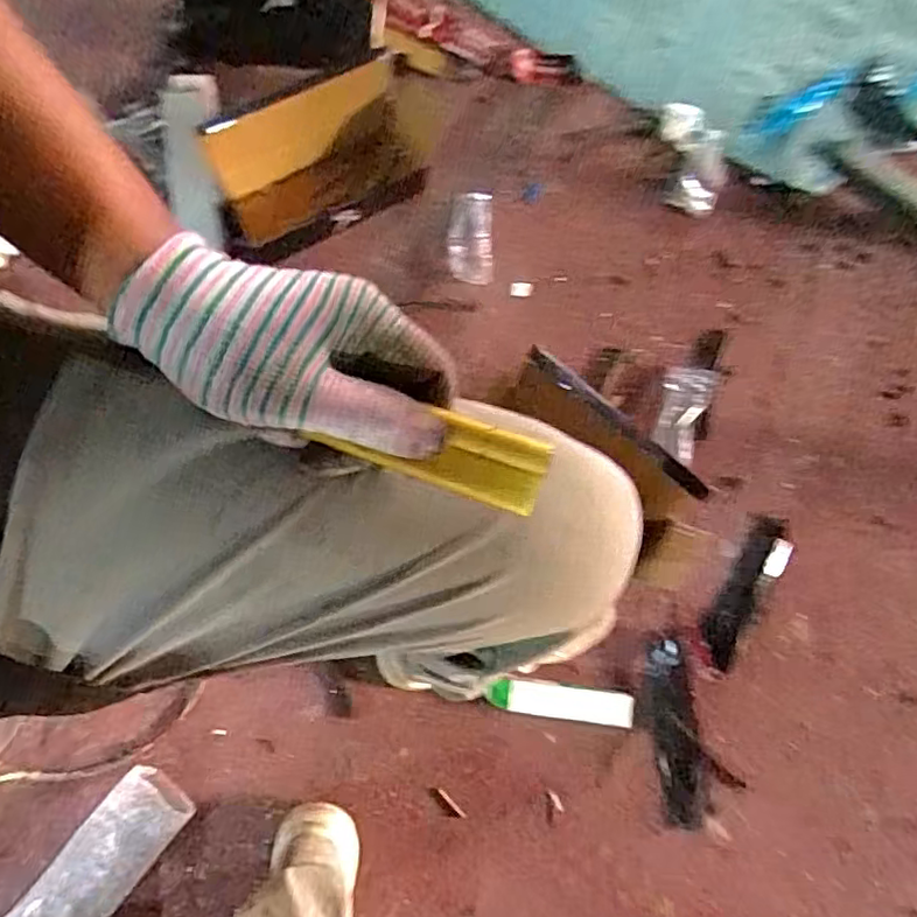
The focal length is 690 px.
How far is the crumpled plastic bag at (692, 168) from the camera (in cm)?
98.7
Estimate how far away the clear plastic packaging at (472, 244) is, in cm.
94.4
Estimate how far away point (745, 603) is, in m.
0.86
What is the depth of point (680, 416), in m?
0.89
